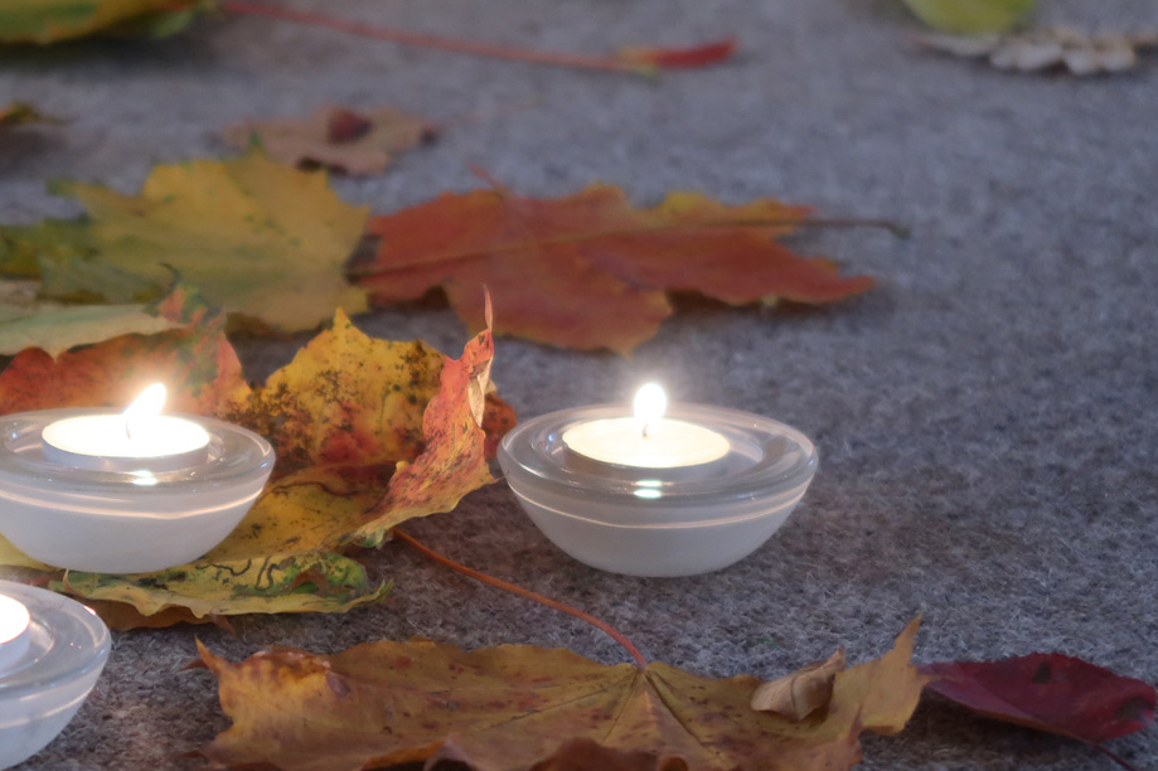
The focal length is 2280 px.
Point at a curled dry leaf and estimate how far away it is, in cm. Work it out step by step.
Location: (544, 722)
Endpoints: (227, 711), (902, 728)
Size in pixels = √((902 − 227)² + (728 − 711)²) = 675 px
Real size ≈ 14.2 cm
Depth = focal length × real size ÷ size in pixels = 2280 × 14.2 ÷ 675 = 48.0 cm
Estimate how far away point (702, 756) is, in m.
0.474
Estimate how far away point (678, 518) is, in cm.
54.6
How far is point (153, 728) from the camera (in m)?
0.514
